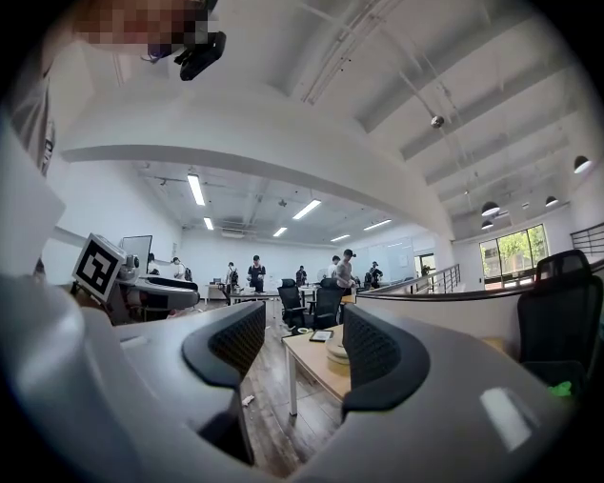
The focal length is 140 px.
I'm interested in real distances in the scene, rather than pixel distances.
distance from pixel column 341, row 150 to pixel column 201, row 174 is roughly 307 centimeters
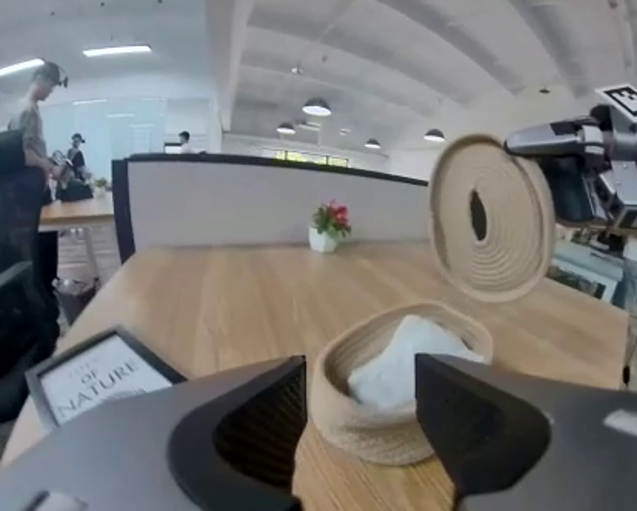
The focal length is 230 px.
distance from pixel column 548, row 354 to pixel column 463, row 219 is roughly 28 centimeters
